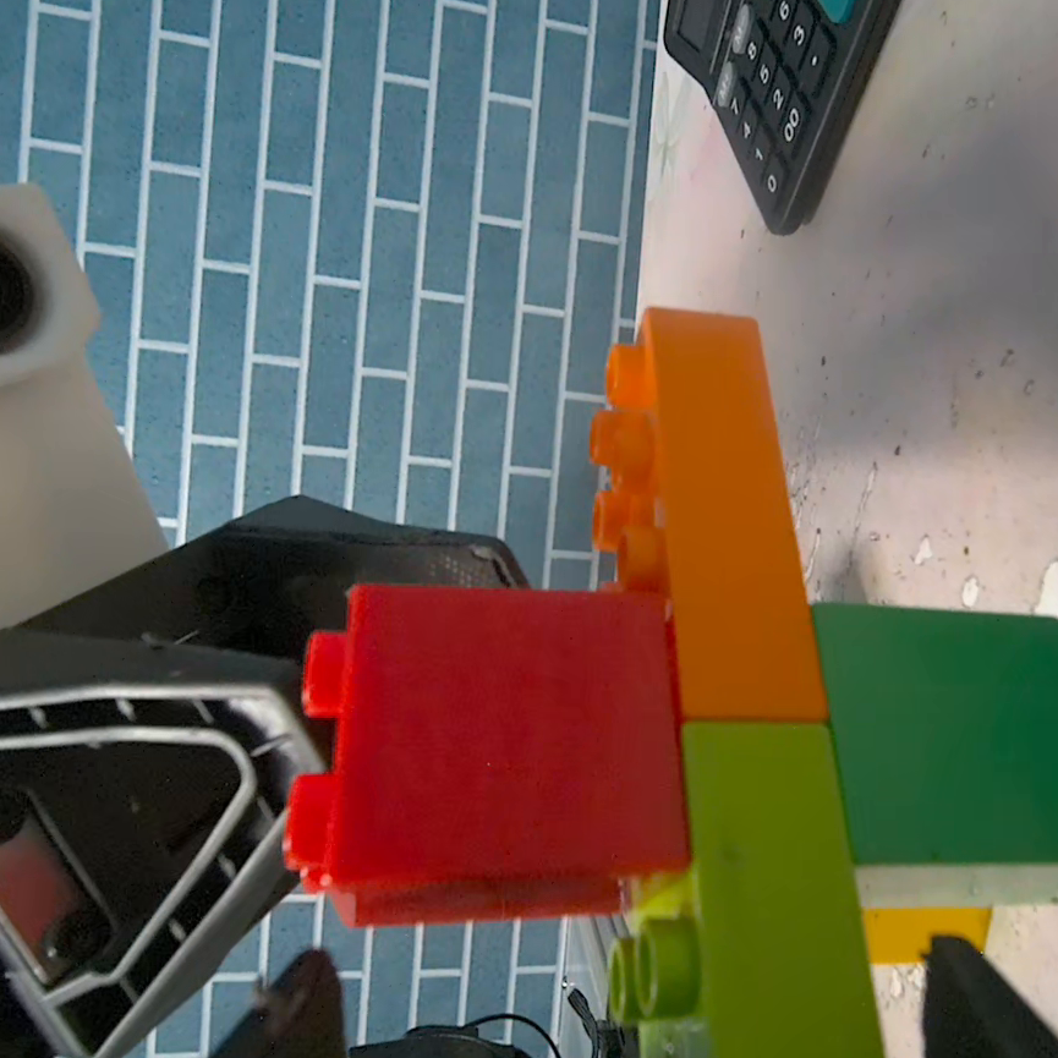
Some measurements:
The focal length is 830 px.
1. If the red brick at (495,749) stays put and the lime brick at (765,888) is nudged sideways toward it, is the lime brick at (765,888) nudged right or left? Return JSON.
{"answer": "left"}
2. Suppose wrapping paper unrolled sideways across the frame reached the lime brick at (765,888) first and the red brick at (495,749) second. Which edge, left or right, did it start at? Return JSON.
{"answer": "right"}
